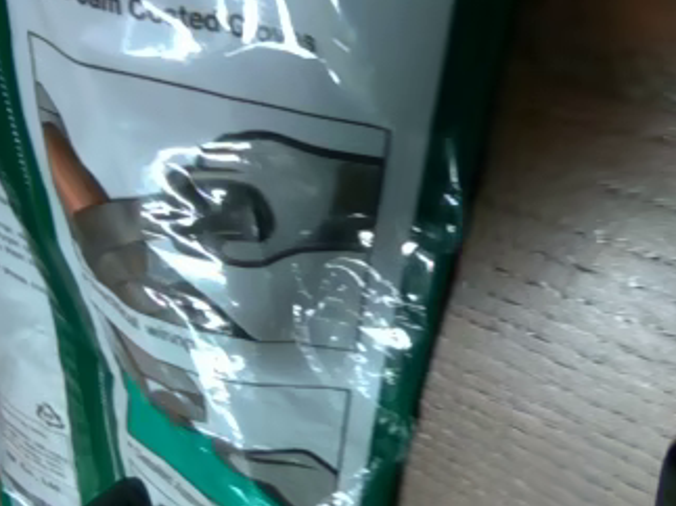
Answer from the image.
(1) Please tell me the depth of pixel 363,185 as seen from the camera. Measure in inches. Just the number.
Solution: 3
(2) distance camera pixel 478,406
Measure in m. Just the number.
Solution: 0.10
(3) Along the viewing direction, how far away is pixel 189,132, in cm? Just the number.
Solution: 9
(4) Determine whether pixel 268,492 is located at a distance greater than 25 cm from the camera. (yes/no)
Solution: no
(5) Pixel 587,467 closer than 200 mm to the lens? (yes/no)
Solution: yes
